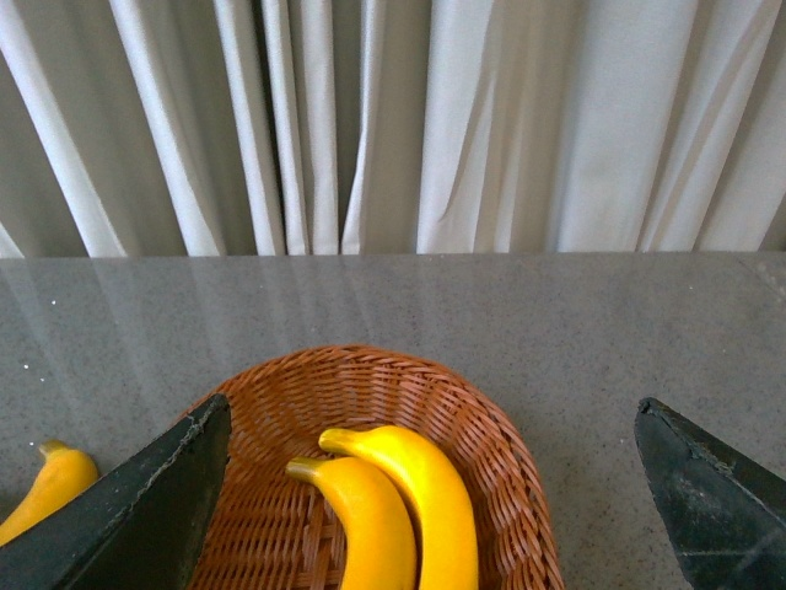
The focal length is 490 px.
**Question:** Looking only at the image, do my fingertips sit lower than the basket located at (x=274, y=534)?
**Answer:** No.

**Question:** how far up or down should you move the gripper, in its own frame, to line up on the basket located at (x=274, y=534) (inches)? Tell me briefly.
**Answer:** The gripper should go 8.7in down.

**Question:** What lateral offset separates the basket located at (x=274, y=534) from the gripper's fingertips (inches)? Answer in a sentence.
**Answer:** The left/right gap between the gripper fingers and the basket located at (x=274, y=534) measures 3.4in left.

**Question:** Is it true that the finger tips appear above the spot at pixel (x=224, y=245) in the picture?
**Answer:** No.

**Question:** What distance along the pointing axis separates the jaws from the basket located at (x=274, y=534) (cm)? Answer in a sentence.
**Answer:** The fingertips would draw even with the basket located at (x=274, y=534) after a forward move of 12.2cm.

